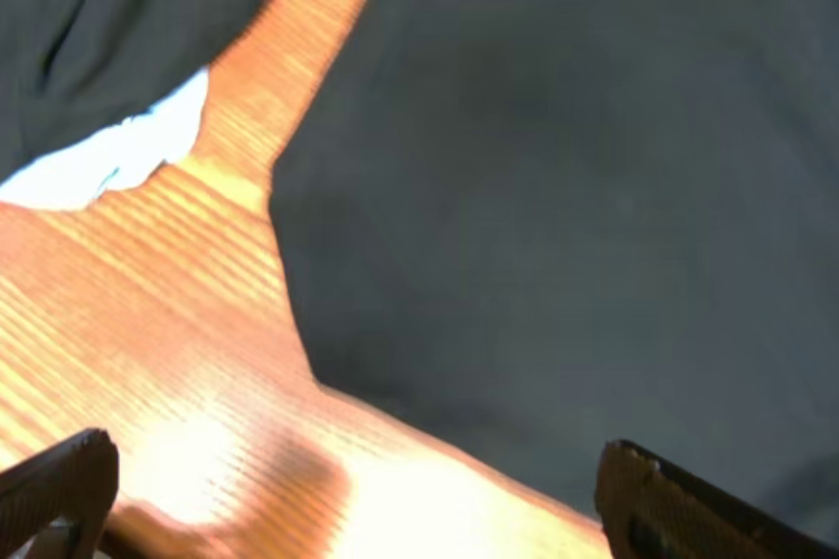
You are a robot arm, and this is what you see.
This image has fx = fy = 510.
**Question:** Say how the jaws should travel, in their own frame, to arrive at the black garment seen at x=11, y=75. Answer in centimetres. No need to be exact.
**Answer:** left: 18 cm; up: 5 cm; forward: 20 cm

